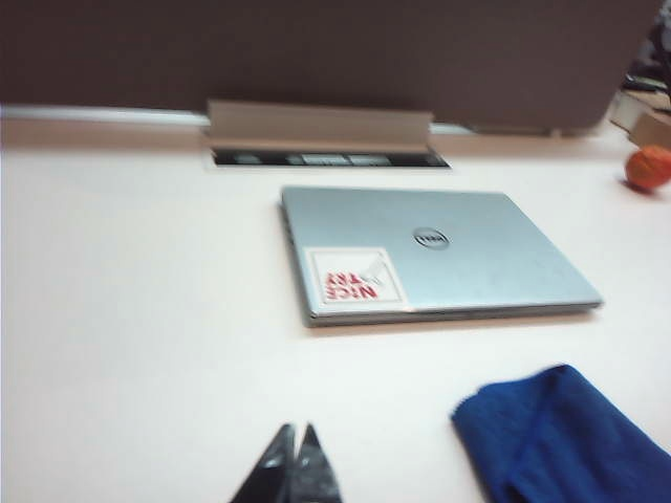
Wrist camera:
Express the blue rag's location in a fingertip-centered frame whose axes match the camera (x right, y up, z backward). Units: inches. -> (6.3, -4.0, -10.6)
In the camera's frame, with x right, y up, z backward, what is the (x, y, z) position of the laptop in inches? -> (1.7, -0.1, -20.3)
